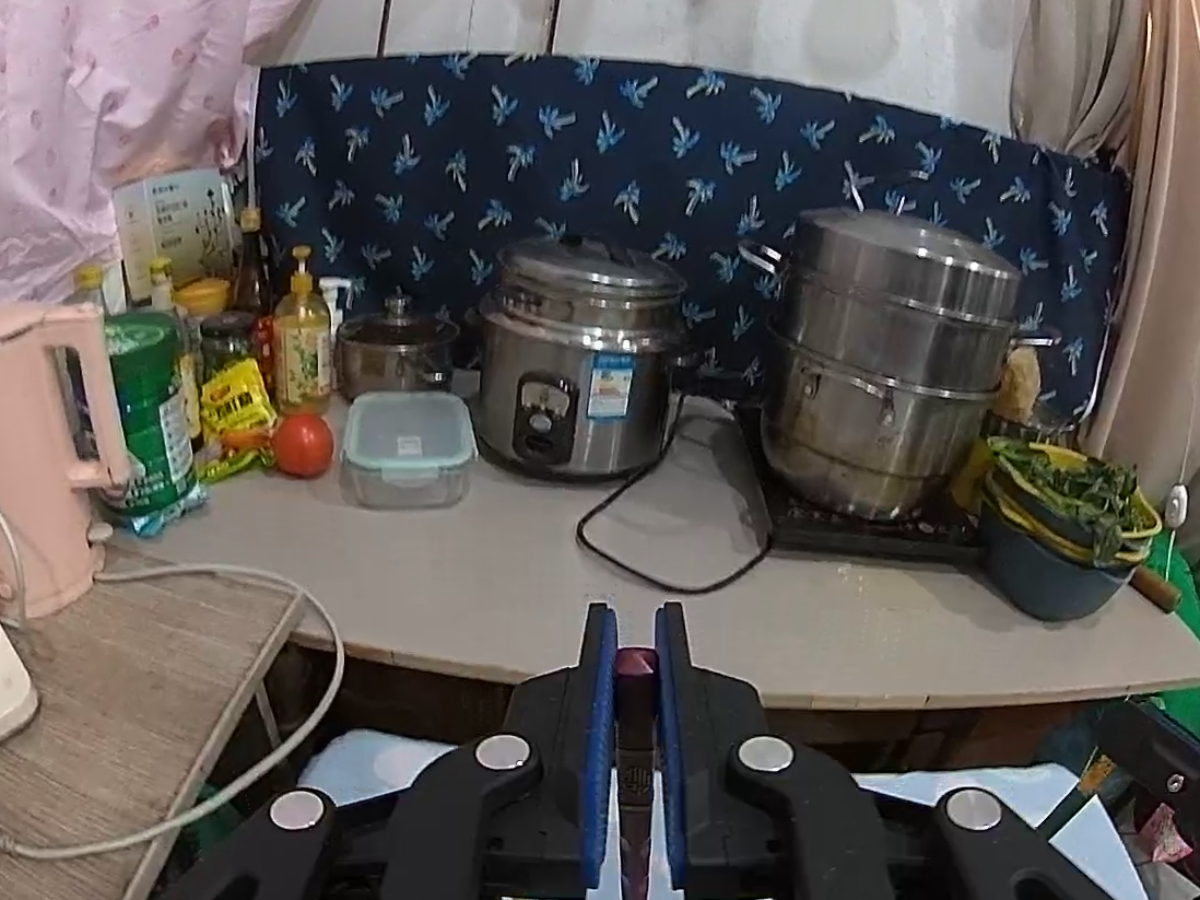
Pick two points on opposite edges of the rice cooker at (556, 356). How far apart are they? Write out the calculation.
True span ≈ 23.5 cm
Endpoints: (483, 354), (681, 362)
Span in the image = √((681 - 483)² + (362 - 354)²) = 198 px
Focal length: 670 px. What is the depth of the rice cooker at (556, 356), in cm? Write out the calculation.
Distance = focal length × true span / span in the image = 670 × 23.5 / 198 = 79.5 cm
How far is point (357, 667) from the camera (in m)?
0.580
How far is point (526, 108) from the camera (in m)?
0.878
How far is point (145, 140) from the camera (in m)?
0.662
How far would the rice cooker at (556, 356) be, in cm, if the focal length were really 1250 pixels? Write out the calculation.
Distance = focal length × true span / span in the image = 1250 × 23.5 / 198 = 148.4 cm
